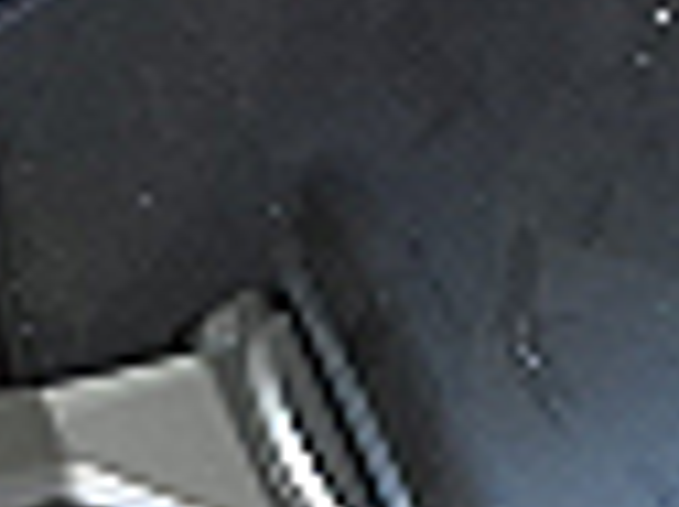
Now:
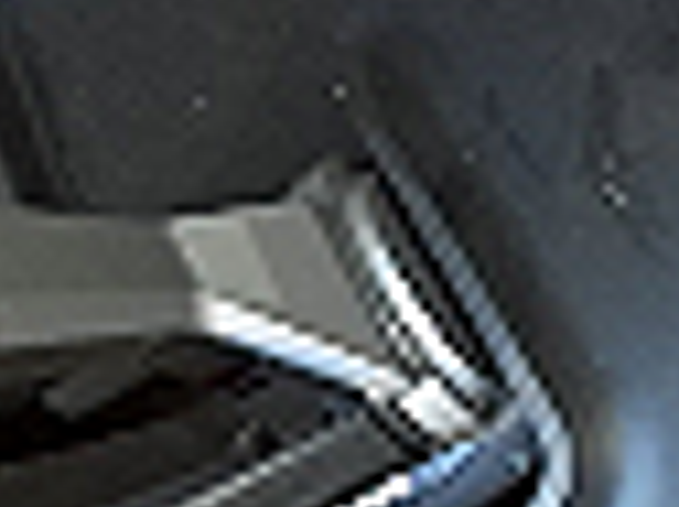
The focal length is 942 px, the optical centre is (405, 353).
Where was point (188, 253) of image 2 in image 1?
[60, 423]
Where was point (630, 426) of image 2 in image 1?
out of view
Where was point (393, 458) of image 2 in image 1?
out of view
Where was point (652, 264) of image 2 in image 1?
[552, 428]
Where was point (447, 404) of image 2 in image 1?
out of view
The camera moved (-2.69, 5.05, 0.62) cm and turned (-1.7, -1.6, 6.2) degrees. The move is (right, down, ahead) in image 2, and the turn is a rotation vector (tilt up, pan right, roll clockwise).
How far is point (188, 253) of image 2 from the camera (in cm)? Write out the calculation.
In image 1: (60, 423)
Lens distortion: small
With the camera's turn undone = (60, 423) rotated by (1.7, 1.6, -6.2) degrees = (98, 429)
Disparity in y = 429 - 253 = 176 px
Pixels from centre = 429 - 353 = 76 px
Depth = (focal length × move down - pixels from centre × move ahead) / disparity = (942 × 5.05 - 76 × 0.62) / 176 = (4757.1 - 47.12) / 176 = 4709.98 / 176 = 26.8 cm
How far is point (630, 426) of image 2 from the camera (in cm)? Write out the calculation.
In image 1: out of view, so can't triangulate
Depth ≈ 39.8 cm
